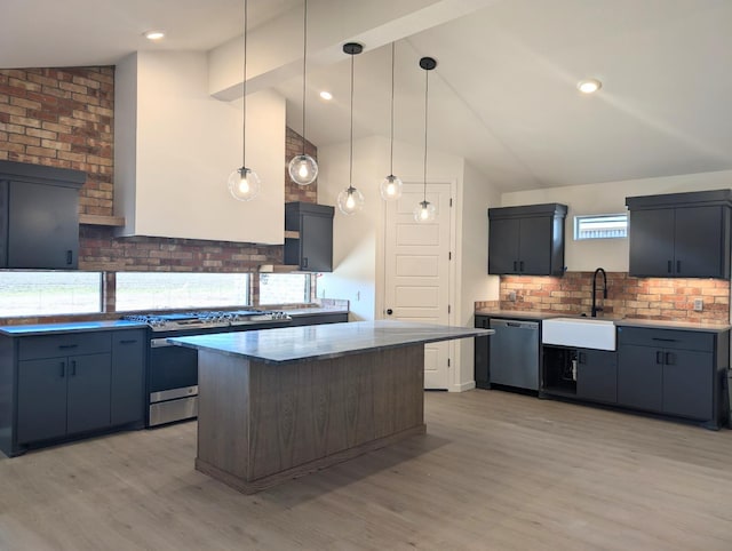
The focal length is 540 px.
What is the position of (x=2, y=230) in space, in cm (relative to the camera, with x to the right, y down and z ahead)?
(-266, -33, 398)

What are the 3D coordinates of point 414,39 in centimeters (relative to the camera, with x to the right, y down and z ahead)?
(40, -194, 445)

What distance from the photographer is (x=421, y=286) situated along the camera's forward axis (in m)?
6.26

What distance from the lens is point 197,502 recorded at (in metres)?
3.21

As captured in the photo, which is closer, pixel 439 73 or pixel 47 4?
pixel 47 4

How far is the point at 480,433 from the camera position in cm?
466

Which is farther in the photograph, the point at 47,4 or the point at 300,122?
the point at 300,122

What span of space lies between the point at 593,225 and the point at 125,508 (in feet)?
17.7

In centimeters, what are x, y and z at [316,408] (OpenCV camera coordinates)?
(-34, 92, 375)

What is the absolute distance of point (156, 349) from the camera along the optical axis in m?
4.64

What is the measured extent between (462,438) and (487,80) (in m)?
3.07

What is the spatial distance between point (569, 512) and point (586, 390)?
269 centimetres

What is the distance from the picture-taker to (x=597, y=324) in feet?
18.1

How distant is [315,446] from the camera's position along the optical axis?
3.75 m

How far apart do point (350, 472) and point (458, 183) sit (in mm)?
3685

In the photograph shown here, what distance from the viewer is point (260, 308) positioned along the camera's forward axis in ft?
20.4

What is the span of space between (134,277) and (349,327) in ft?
7.28

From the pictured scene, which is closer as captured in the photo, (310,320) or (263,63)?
(263,63)

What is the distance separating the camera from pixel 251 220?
5.62m

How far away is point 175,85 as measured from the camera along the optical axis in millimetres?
4965

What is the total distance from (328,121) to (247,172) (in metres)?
2.86

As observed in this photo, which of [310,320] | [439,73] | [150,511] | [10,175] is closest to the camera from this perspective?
[150,511]

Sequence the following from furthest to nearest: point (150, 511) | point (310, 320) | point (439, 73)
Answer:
point (310, 320) → point (439, 73) → point (150, 511)
